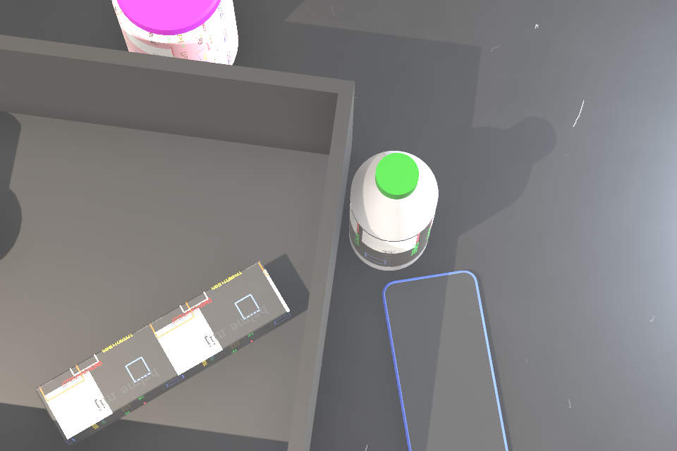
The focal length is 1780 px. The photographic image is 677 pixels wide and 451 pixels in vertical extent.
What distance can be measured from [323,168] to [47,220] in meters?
0.221

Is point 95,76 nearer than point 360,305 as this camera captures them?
Yes

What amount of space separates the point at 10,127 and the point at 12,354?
0.599 ft

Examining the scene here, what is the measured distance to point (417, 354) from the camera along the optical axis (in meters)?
1.370

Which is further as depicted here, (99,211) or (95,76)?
(99,211)

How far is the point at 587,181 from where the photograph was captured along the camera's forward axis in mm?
1411

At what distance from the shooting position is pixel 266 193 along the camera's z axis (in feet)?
4.606

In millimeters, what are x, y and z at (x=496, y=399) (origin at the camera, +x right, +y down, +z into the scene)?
(121, 134, 1363)

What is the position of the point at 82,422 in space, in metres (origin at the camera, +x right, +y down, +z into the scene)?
(-0.190, 0.147, 1.323)

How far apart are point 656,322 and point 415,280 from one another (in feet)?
0.626

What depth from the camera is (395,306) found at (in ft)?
4.523

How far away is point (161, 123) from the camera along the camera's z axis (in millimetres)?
1388

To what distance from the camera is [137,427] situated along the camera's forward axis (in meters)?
1.362

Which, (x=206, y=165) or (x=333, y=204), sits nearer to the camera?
(x=333, y=204)

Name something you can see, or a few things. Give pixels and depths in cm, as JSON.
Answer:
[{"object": "box", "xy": [163, 354], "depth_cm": 133.5}]

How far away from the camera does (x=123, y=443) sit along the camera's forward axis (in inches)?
53.50

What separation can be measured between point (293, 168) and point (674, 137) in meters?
0.305

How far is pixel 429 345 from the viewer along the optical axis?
1.372 metres
